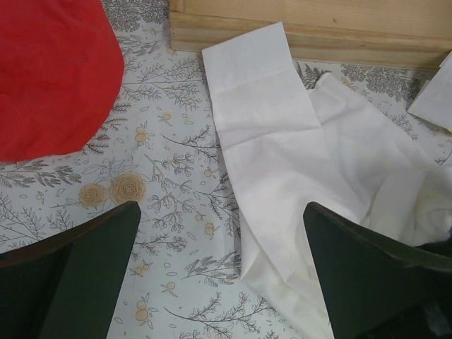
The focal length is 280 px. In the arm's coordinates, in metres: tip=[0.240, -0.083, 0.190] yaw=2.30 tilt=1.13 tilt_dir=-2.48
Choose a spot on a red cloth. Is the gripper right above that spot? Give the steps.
Red cloth: pixel (61, 61)
Spot straight below the gripper: (202, 226)
Error right in the picture ≈ -0.170 m
Error up in the picture ≈ 0.185 m
Picture right, in the arm's axes = (cos(yaw), sin(yaw)) = (cos(2.30), sin(2.30)) = (-0.666, 0.746)
Picture up, in the arm's axes = (-sin(yaw), cos(yaw)) = (-0.746, -0.666)
Move = error right × picture right + error up × picture up = -0.170 × (-0.666, 0.746) + 0.185 × (-0.746, -0.666) = (-0.025, -0.250) m
New position = tip + move = (0.240, -0.083) + (-0.025, -0.250) = (0.215, -0.333) m
Length of the move = √((-0.025)² + (-0.250)²) = 0.251 m
Lined up (within 0.02 m)? 0.251 ≥ 0.02, so no
